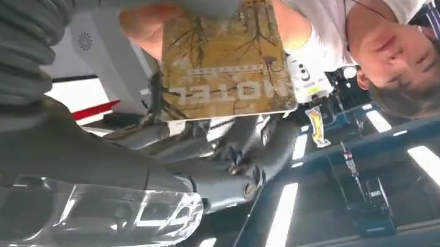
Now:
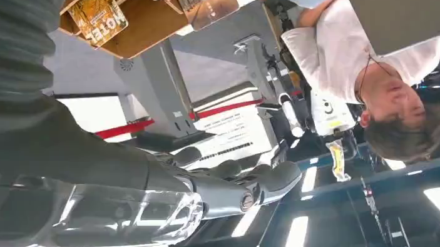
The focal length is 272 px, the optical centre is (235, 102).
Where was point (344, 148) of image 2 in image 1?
[324, 114]
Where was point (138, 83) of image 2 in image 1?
[100, 63]
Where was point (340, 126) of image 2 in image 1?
[318, 92]
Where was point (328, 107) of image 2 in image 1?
[305, 73]
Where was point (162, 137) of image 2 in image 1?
[129, 116]
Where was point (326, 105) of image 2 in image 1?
[303, 72]
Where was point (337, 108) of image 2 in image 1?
[313, 74]
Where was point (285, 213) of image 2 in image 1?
[276, 182]
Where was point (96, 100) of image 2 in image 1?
[75, 84]
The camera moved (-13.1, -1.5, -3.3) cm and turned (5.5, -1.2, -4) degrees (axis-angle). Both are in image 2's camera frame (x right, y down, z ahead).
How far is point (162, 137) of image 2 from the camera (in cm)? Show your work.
In image 1: (129, 116)
Lens distortion: small
Corrected for the turn = (129, 116) rotated by (-5.5, 1.2, 4) degrees = (133, 135)
Shift in x = 133 − 162 = -29 px
Pixels from centre = 133 − 235 = -102 px
Depth = (focal length × move right − pixels from centre × move ahead) ÷ shift = (272 × (-13.1) − (-102) × (-3.3)) ÷ (-29) = (-3563.2 − 336.6) ÷ (-29) = -3899.8 ÷ (-29) = 134.5 cm
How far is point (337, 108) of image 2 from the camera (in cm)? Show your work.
In image 1: (313, 74)
Lens distortion: small
Corrected for the turn = (313, 74) rotated by (-5.5, 1.2, 4) degrees = (320, 106)
Shift in x = 320 − 337 = -17 px
Pixels from centre = 320 − 235 = 85 px
Depth = (focal length × move right − pixels from centre × move ahead) ÷ shift = (272 × (-13.1) − 85 × (-3.3)) ÷ (-17) = (-3563.2 − (-280.5)) ÷ (-17) = -3282.7 ÷ (-17) = 193.1 cm
